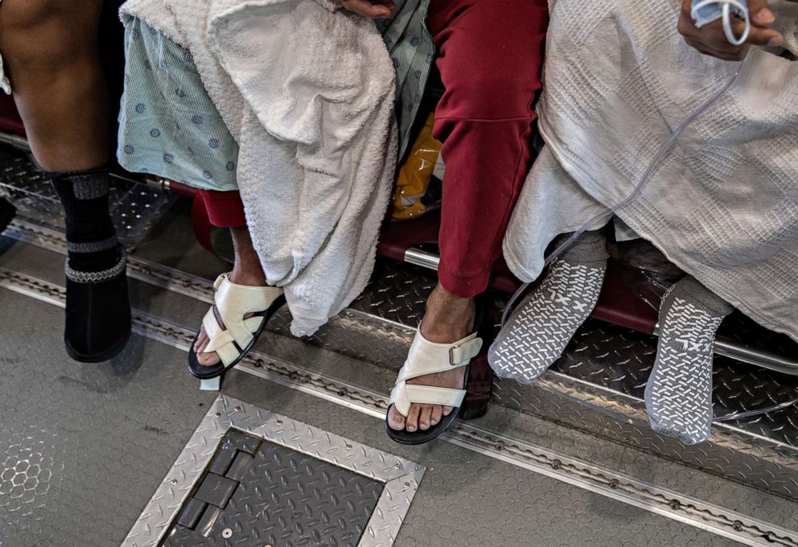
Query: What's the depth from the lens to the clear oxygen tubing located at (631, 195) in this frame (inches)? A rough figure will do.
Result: 64
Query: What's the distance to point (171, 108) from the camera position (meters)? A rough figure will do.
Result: 1.68
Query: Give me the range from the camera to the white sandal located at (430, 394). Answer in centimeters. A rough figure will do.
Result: 179
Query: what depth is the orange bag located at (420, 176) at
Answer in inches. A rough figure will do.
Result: 71
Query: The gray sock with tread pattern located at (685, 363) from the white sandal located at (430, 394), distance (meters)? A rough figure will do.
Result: 0.41
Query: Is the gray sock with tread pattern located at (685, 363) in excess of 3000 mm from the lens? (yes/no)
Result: No
